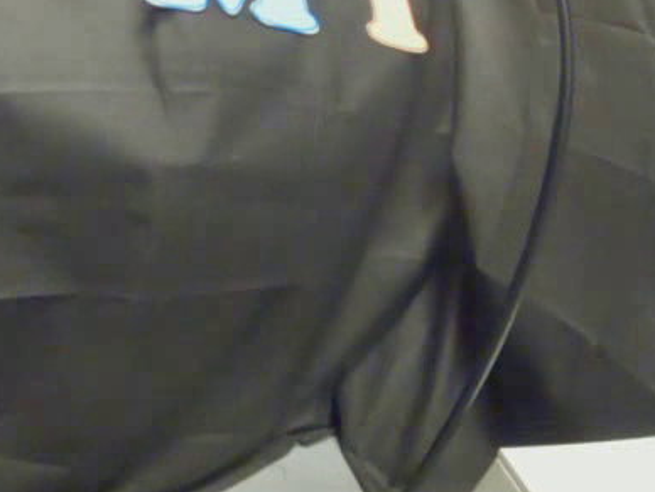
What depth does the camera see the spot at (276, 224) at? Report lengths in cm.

89.6 centimeters.

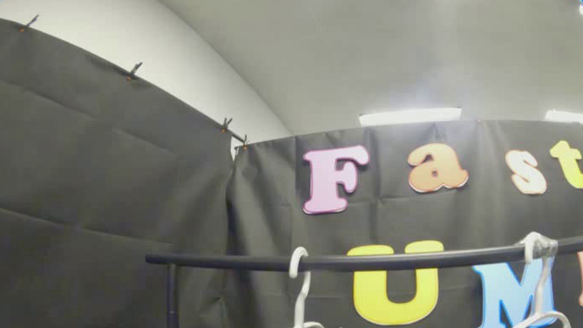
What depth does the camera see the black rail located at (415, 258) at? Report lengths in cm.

21.9 centimeters.

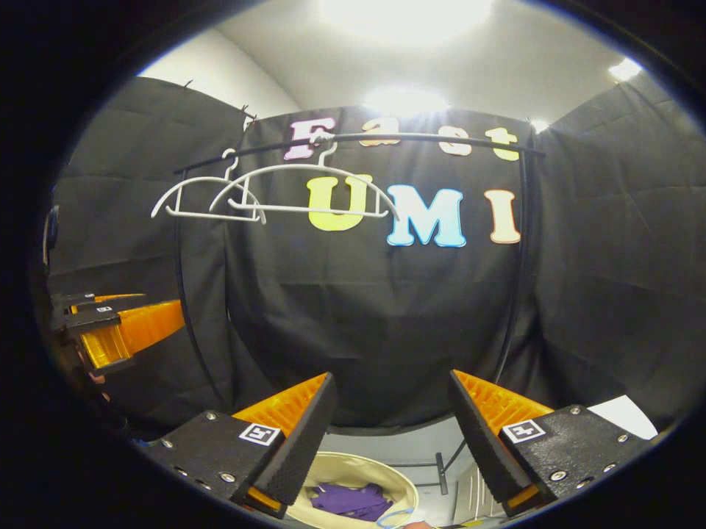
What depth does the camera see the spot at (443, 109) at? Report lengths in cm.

100.1 centimeters.

